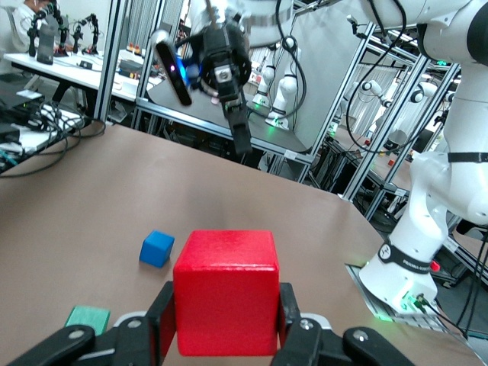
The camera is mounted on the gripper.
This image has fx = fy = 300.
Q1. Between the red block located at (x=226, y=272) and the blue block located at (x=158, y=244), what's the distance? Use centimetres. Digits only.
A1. 49.0

